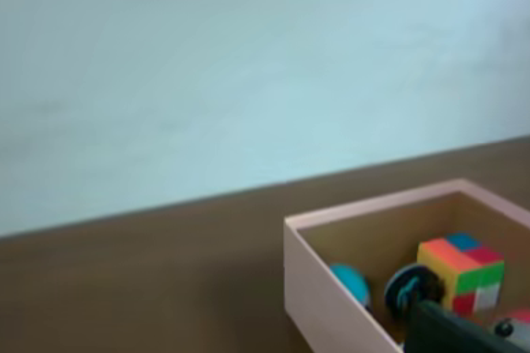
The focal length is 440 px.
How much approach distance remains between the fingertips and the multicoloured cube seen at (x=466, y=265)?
24.1 cm.
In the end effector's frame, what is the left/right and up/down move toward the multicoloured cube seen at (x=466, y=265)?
23.5 cm to the right / 17.3 cm down.
